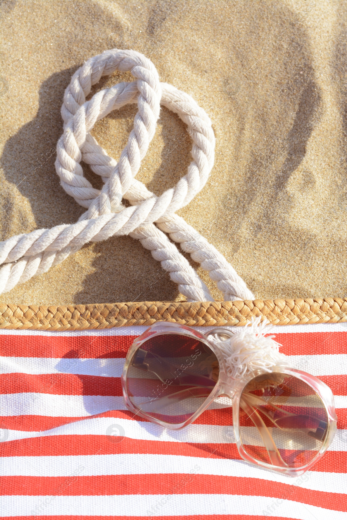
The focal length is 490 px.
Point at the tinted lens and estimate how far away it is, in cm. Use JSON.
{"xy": [281, 420], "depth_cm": 31.2}
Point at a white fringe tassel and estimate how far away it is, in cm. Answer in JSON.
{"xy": [251, 349], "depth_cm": 30.8}
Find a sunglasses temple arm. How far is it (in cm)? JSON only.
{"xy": [264, 434], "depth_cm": 31.6}
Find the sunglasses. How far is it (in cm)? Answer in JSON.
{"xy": [256, 398], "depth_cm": 31.1}
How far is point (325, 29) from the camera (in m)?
0.400
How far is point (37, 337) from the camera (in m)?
0.333
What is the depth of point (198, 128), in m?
0.366
